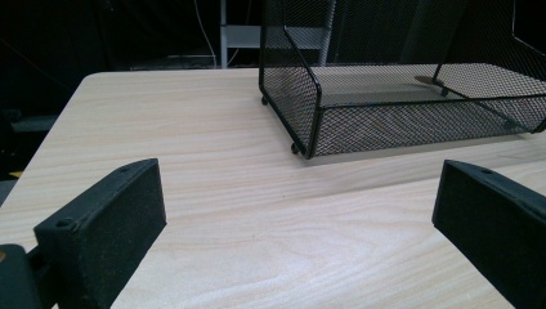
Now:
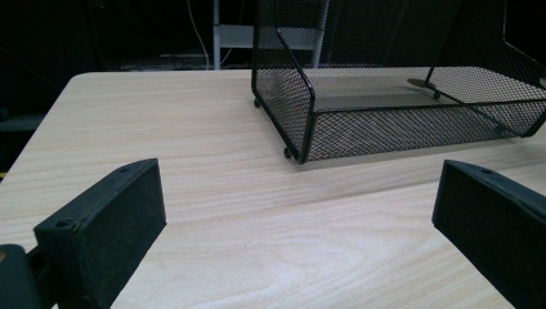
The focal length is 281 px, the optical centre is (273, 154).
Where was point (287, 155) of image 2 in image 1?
[295, 150]
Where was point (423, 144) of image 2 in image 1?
[430, 140]
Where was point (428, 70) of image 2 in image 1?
[435, 67]
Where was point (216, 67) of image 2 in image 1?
[224, 67]
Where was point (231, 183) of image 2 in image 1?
[239, 178]
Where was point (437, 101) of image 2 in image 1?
[445, 97]
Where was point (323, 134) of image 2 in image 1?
[330, 129]
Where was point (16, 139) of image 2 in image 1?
[29, 139]
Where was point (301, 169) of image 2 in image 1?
[309, 164]
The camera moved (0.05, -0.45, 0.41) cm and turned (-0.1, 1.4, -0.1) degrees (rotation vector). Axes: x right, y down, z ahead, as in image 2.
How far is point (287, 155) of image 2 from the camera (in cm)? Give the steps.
Match in image 1: (295, 150)
Lens distortion: small
Corrected for the turn = (295, 150) rotated by (0.1, -1.4, 0.1) degrees = (288, 150)
Shift in y = 150 - 155 = -5 px, too small to triangulate
Depth by eye ≈ 26.9 cm
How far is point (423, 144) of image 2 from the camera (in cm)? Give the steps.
Match in image 1: (430, 140)
Lens distortion: small
Corrected for the turn = (430, 140) rotated by (0.1, -1.4, 0.1) degrees = (421, 140)
Shift in y = 140 - 144 = -4 px, too small to triangulate
Depth by eye ≈ 29.4 cm
